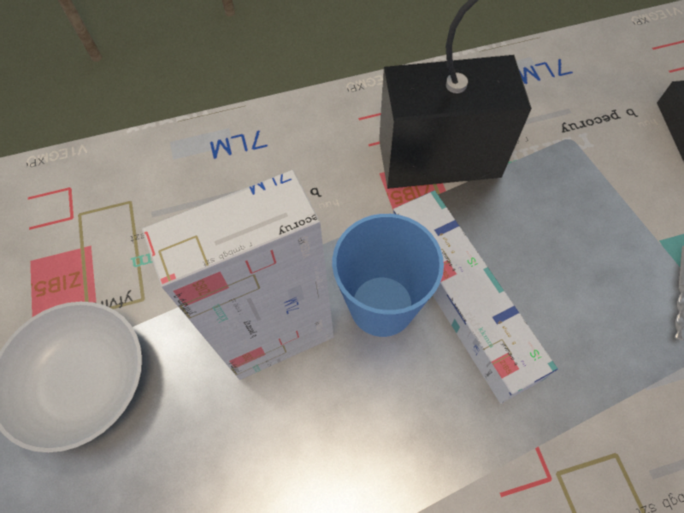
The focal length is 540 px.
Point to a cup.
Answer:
(386, 271)

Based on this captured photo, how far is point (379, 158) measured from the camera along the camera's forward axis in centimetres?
53.6

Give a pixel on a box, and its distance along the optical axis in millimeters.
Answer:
(248, 273), 292 millimeters

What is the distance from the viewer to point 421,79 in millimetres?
447

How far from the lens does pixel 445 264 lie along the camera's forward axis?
1.458 ft

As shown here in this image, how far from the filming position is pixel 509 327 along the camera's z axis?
1.379ft

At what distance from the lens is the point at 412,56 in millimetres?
1434

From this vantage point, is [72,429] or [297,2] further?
[297,2]

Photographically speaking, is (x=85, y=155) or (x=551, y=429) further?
(x=85, y=155)

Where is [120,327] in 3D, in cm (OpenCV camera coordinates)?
(-18.2, 5.9, 44.7)

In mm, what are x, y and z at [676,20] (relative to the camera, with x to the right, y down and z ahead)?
(374, -263, 609)

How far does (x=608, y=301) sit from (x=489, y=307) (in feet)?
0.390

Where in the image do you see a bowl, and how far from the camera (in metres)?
(67, 376), 0.444 metres

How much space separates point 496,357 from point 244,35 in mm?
1323

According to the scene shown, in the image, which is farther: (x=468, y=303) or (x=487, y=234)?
(x=487, y=234)

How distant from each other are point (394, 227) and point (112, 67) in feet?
4.281

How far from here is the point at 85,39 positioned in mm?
1385

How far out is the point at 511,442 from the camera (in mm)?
419

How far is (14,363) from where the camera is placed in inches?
17.18

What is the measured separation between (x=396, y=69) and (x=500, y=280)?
0.201 meters
